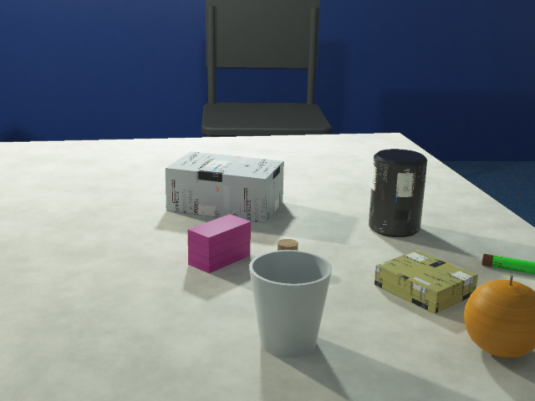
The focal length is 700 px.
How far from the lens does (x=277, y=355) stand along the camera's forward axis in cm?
68.1

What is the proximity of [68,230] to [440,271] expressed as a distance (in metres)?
0.507

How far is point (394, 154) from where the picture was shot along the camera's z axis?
3.188ft

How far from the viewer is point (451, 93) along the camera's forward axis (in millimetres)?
3515

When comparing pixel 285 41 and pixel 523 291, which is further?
pixel 285 41

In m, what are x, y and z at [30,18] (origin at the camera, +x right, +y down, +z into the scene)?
(-1.111, -0.852, 3.266)

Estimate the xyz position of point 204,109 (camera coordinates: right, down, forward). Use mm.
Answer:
(-232, -333, 2563)

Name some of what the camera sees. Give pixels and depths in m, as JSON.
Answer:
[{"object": "block", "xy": [219, 243], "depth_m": 0.854}]

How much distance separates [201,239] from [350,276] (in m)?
0.188

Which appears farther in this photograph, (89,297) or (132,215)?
(132,215)

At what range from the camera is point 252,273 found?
2.178 ft

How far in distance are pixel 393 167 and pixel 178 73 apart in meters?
2.594

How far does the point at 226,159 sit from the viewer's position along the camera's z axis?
42.57 inches

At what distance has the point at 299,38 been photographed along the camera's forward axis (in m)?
2.608

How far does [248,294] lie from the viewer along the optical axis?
80.3 centimetres

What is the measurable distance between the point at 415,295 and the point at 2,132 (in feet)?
10.062

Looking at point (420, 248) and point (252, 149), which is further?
point (252, 149)

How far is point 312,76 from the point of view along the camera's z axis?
2.646m
